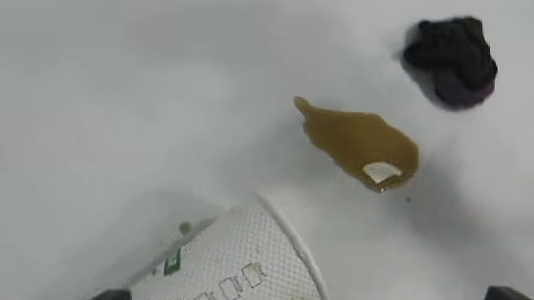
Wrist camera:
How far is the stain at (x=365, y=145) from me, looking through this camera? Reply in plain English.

The estimated depth of the stain at (x=365, y=145) from the camera is 38.2 cm.

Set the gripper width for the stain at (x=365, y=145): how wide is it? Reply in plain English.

In reality, the stain at (x=365, y=145) is 4.7 cm wide.

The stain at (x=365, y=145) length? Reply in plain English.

The true length of the stain at (x=365, y=145), not its pixel size, is 10.9 cm.

